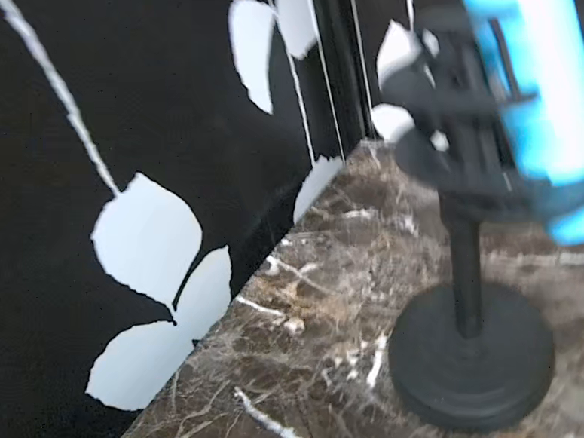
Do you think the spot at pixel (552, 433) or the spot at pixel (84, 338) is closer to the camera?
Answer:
It's the spot at pixel (552, 433).
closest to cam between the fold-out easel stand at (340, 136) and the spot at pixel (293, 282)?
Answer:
I can't find the fold-out easel stand in this picture.
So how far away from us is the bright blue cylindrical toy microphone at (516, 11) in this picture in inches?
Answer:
It's roughly 5.6 inches from the lens.
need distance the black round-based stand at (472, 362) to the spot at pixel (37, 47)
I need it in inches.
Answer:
Approximately 11.5 inches.
